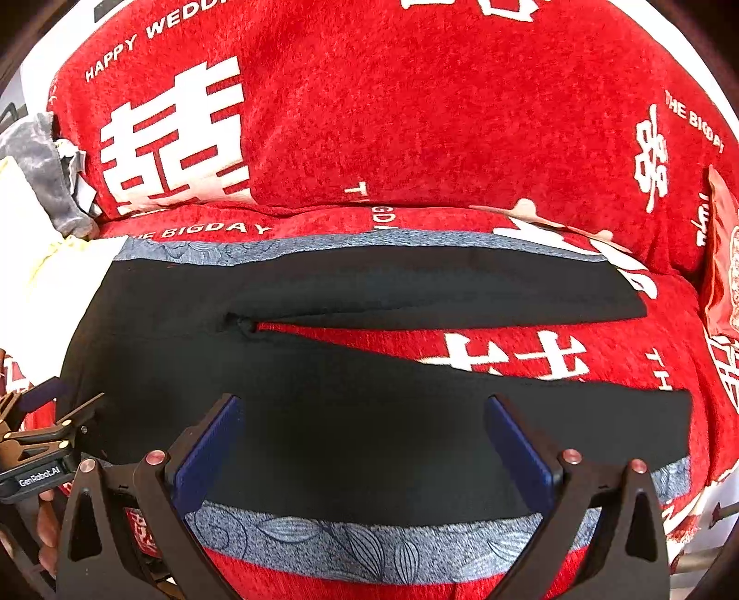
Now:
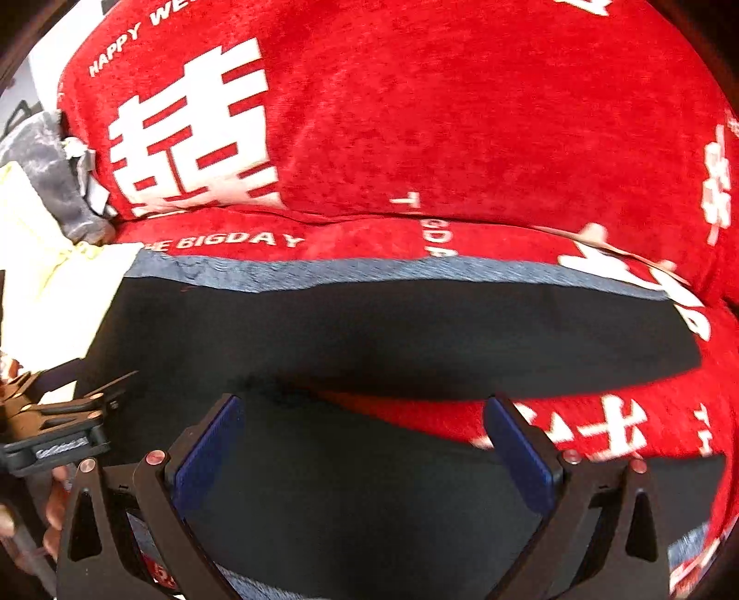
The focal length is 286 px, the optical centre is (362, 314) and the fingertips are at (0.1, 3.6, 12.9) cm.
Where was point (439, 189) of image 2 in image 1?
[382, 178]
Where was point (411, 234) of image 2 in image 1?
[361, 217]
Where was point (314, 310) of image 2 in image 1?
[280, 272]
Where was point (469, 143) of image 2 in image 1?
[406, 138]
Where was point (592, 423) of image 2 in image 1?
[529, 351]
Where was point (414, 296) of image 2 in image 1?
[363, 259]
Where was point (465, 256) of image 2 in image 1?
[405, 229]
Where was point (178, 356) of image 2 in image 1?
[163, 322]
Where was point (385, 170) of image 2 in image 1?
[338, 164]
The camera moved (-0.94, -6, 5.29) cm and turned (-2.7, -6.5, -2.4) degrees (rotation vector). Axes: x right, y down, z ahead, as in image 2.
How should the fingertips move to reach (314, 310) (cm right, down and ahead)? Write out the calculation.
Match in image 1: (280, 272)
Lens distortion: small
Corrected for the turn = (280, 272) rotated by (2.7, 6.5, 2.4) degrees = (316, 257)
Parallax in y = 257 - 310 = -53 px
Pixels from centre = 257 - 314 = -57 px
Depth = (focal length × move down - pixels from centre × move ahead) / parallax = (286 × (-6) - (-57) × 5.29) / (-53) = (-1716 - (-301.53)) / (-53) = -1414.47 / (-53) = 26.7 cm
Right of the camera = (x - centre x) × depth / focal length = (314 - 362) × 26.7 / 286 = -4.5 cm
Down from the camera = (y - centre y) × depth / focal length = (310 - 314) × 26.7 / 286 = -0.4 cm
Offset = (right, down, depth) - fingertips = (-4.5, -0.4, 26.7) - (0.1, 3.6, 12.9) = (-4.6, -4.0, 13.8) cm
Between the fingers? no
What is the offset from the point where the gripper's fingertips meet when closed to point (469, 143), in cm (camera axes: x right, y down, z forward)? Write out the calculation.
Match in image 1: (406, 138)
Lens distortion: too large to triangulate
Depth by eye ≈ 23.9 cm
Right of the camera ≈ 11.0 cm
Down from the camera ≈ -17.5 cm
Offset = (right, down, depth) - fingertips = (11.0, -17.5, 23.9) - (0.1, 3.6, 12.9) = (10.9, -21.1, 11.0) cm
Between the fingers? no
